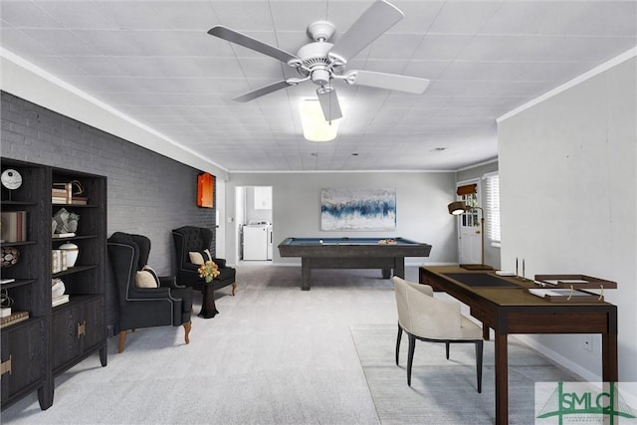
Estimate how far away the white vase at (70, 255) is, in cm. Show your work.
Edge pixels: (64, 243), (73, 267)
Physical span ~ 19.4 cm
Span in pixels = sqrt((73 - 64)**2 + (267 - 243)**2) = 26 px
Focal length ~ 350 px
Depth = focal length * physical span / span in pixels = 350 * 19.4 / 26 = 261.2 cm
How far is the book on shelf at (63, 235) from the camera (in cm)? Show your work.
Edge pixels: (52, 236), (76, 234)
Physical span ~ 18.1 cm
Span in pixels = sqrt((76 - 52)**2 + (236 - 234)**2) = 24 px
Depth = focal length * physical span / span in pixels = 350 * 18.1 / 24 = 264.0 cm
